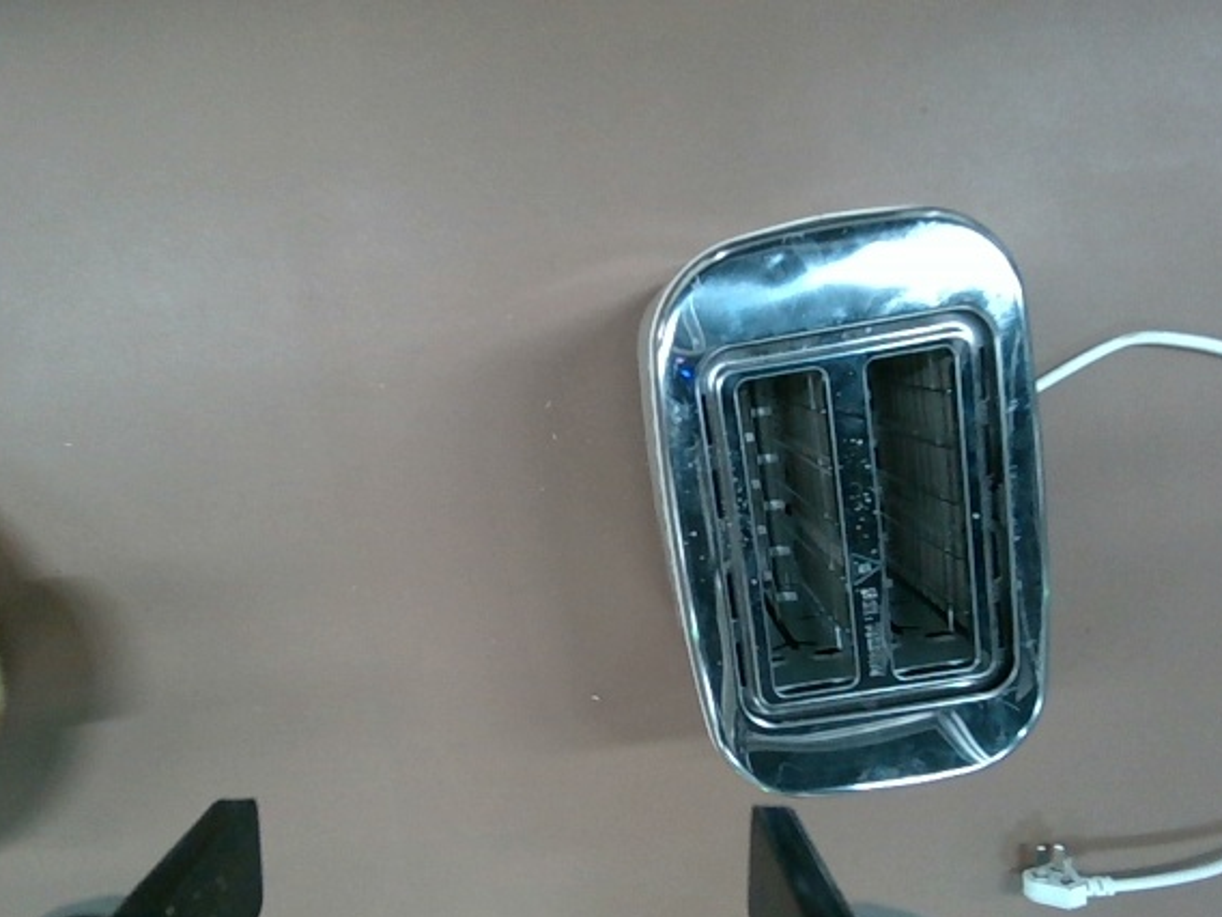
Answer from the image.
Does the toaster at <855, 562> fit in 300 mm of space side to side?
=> yes
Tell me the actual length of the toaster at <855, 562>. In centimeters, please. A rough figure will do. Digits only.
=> 24
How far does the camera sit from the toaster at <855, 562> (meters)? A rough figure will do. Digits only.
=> 0.35
